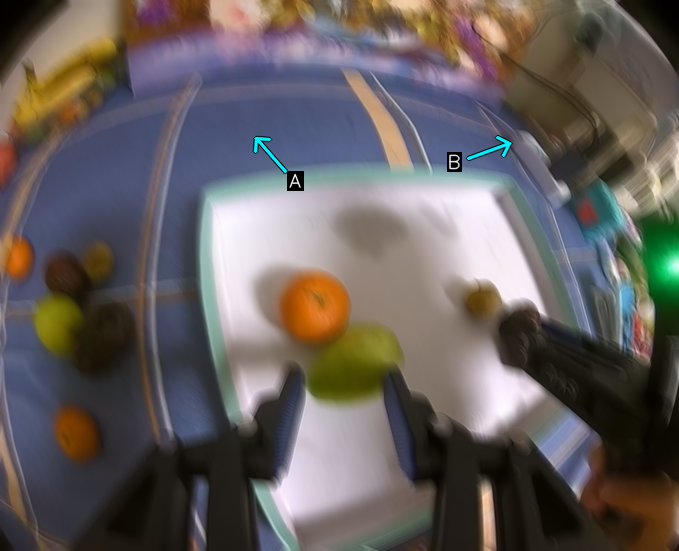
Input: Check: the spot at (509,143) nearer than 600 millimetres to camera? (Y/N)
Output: Y.
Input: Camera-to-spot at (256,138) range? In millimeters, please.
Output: 209
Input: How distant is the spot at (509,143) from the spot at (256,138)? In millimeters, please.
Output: 380
